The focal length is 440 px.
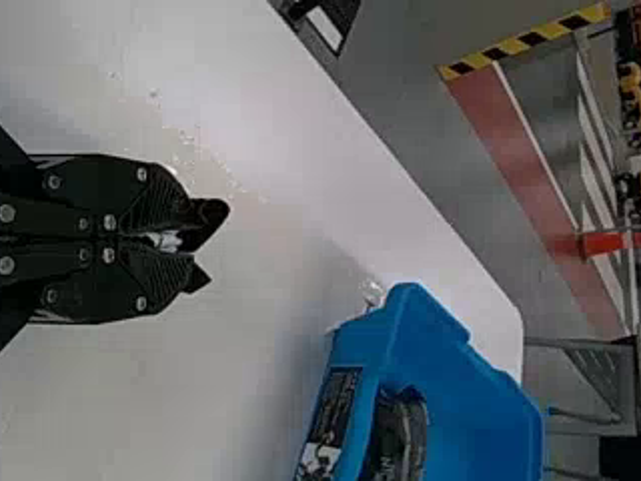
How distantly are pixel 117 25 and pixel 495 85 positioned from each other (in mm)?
3417

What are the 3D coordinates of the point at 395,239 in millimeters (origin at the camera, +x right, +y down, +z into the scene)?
(79, -1, 451)

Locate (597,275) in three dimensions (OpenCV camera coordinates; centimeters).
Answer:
(335.5, 42.5, 512.3)

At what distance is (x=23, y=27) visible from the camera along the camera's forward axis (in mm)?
223

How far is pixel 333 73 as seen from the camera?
5.620ft

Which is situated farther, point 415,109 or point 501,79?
point 501,79

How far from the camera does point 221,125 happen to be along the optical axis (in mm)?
306

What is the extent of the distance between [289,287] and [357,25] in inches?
72.62

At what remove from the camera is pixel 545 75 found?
442.9cm

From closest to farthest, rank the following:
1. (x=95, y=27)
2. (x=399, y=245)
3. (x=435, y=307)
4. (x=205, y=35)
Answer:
(x=95, y=27) < (x=205, y=35) < (x=435, y=307) < (x=399, y=245)

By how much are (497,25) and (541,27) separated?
20.3cm

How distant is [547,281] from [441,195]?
1926 mm

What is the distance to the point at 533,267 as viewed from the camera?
339.5 centimetres

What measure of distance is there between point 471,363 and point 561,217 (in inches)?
173.14

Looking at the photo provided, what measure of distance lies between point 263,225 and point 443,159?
2209 mm

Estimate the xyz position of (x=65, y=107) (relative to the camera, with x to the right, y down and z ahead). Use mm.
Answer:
(-136, -71, 232)

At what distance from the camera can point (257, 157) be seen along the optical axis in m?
0.326

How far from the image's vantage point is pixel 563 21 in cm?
199.5

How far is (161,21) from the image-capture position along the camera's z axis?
0.922 feet

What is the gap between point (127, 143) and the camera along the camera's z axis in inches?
10.01

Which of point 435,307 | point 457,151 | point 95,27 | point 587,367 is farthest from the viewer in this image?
point 457,151

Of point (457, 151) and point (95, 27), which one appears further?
point (457, 151)

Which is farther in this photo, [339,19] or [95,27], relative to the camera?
[339,19]
